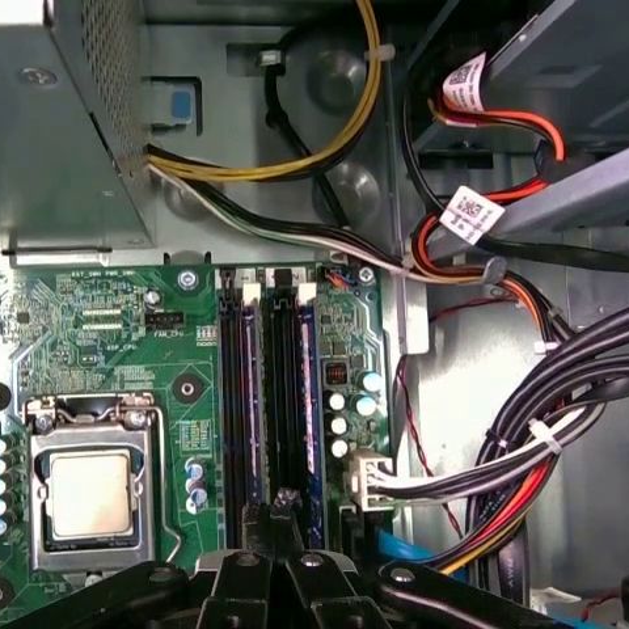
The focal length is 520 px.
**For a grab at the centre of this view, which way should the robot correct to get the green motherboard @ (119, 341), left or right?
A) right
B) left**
B) left

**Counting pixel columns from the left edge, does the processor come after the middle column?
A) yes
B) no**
B) no

